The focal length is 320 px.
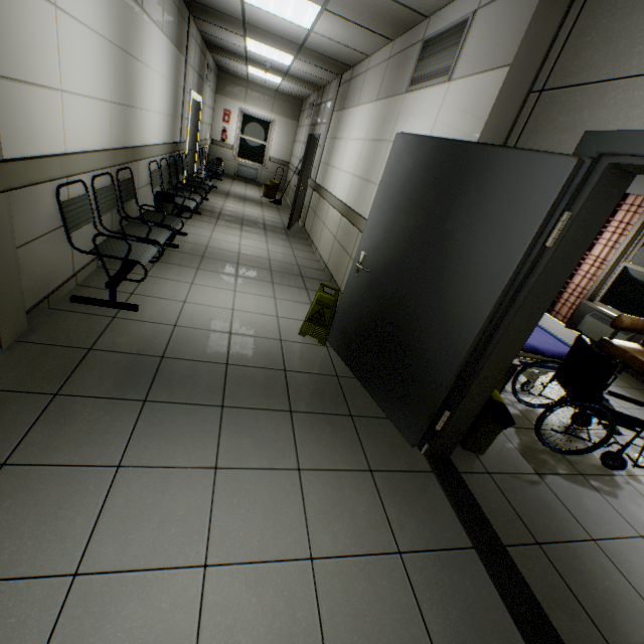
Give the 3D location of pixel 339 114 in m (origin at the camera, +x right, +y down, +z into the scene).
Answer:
(0.35, -4.16, 6.45)

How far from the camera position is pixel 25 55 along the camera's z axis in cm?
201

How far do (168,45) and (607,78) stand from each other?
5.87 m

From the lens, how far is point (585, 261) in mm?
6207

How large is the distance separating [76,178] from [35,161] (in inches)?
29.1

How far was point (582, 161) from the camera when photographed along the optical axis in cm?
156

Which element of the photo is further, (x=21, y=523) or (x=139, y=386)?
(x=139, y=386)

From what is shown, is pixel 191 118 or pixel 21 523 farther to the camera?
pixel 191 118

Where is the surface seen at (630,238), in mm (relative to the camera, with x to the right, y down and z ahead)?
(5448, -1466, 5688)

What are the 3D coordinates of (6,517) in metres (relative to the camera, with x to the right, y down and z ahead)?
(-1.37, 0.85, 1.40)

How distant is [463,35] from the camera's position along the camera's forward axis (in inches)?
109

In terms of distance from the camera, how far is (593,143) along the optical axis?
1567 millimetres

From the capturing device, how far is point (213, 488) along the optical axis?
1766 mm

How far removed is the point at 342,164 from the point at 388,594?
19.1ft

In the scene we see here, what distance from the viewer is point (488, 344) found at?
2.02m

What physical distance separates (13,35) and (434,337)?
3.17 m

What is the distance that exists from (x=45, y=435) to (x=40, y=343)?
0.91 metres

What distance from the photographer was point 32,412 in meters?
1.86

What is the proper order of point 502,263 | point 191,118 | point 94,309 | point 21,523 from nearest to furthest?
1. point 21,523
2. point 502,263
3. point 94,309
4. point 191,118

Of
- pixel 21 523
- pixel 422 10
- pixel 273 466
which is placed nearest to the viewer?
pixel 21 523

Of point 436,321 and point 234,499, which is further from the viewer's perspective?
point 436,321

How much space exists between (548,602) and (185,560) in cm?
191

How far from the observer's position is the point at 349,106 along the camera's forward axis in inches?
230
